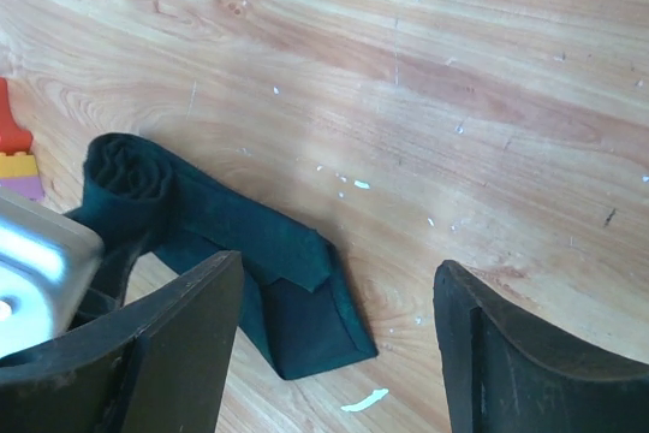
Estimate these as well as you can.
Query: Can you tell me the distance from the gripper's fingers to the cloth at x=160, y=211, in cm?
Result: Around 18.2 cm to the cloth at x=160, y=211.
